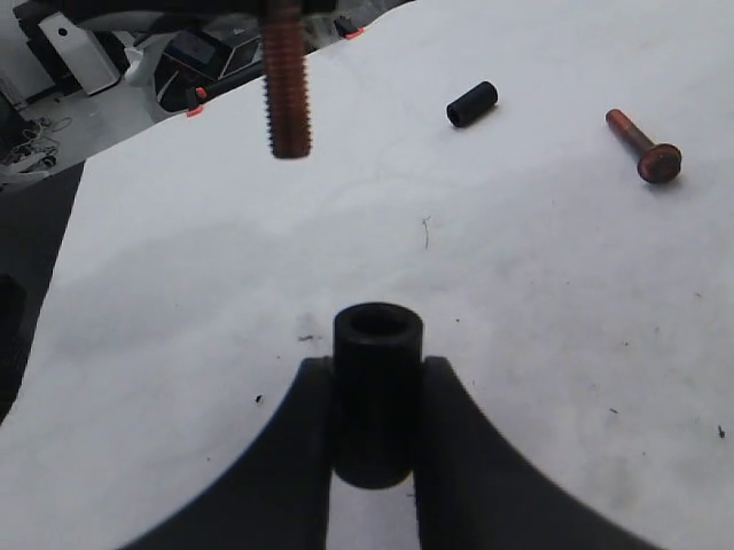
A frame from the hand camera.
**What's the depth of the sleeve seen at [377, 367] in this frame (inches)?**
4.0

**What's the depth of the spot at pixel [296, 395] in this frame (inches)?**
3.9

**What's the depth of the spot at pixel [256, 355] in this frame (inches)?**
11.1

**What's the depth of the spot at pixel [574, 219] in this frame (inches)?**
11.1

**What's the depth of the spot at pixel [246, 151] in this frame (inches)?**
18.9

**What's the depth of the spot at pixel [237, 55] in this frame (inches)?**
70.4

